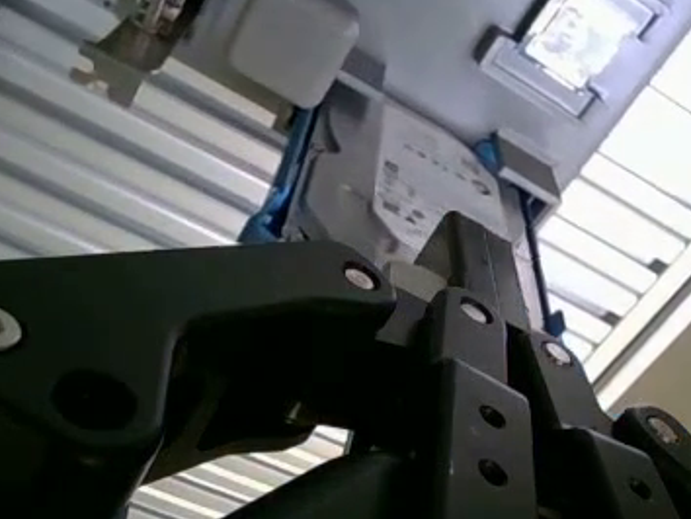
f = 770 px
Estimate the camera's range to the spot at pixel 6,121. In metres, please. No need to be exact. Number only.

0.38

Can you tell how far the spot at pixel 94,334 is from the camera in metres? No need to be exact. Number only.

0.08

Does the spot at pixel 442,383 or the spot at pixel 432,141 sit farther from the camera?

spot at pixel 432,141

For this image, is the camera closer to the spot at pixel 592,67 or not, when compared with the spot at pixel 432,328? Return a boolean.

False

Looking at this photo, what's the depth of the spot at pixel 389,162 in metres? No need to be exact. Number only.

0.30

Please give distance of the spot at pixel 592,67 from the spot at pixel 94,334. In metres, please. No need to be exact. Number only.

0.30

